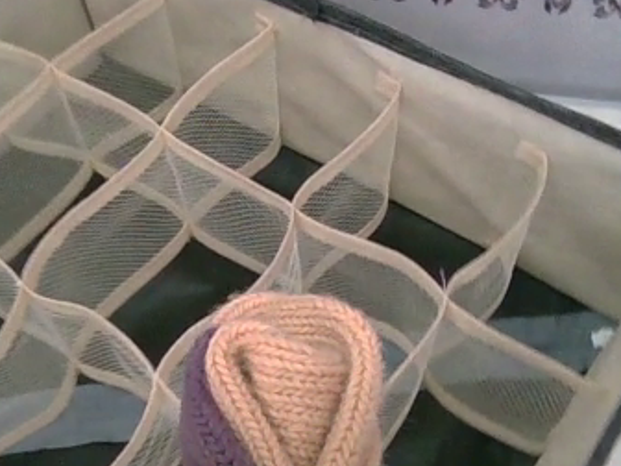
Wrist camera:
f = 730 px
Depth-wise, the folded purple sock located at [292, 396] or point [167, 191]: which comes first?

the folded purple sock located at [292, 396]

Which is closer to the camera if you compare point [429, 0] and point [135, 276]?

point [135, 276]

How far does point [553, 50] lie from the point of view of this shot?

42.4 cm

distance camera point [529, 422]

30.9 cm

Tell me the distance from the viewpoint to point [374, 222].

35.4 cm

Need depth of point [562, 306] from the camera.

33.8 cm

